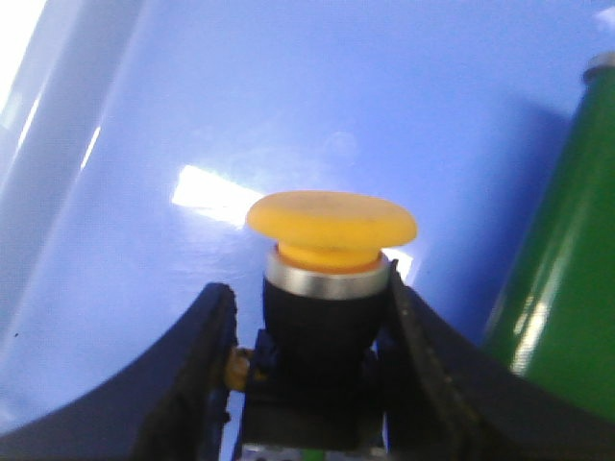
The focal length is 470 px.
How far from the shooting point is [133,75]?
0.22m

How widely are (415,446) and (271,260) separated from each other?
0.05 m

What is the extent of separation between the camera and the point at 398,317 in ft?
0.34

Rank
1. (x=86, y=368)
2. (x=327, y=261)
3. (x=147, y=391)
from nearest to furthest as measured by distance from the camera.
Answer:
1. (x=147, y=391)
2. (x=327, y=261)
3. (x=86, y=368)

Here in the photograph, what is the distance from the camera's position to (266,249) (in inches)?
8.59

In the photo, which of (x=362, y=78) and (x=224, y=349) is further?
(x=362, y=78)

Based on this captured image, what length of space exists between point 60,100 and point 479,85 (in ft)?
0.62

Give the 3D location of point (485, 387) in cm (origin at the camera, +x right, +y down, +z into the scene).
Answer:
(2.8, 2.8, 7.4)

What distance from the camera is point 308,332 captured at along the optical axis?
0.10 metres

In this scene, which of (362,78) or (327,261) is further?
(362,78)

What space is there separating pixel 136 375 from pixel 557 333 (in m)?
0.14

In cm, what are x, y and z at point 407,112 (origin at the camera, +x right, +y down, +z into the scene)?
(4.7, -4.5, 22.2)

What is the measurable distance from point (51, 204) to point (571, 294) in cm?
21.1

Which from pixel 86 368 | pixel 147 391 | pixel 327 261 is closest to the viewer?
pixel 147 391

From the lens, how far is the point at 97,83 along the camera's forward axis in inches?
8.41

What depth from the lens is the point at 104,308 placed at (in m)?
0.21

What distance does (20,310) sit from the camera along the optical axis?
0.21 meters

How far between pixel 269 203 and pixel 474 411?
67 mm

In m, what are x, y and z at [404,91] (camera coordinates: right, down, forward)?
(0.045, -0.055, 0.222)

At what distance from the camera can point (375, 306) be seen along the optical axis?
0.355ft

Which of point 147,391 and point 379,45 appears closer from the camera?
point 147,391

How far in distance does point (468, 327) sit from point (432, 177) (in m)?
0.07

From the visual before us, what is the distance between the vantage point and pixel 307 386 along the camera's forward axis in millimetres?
107
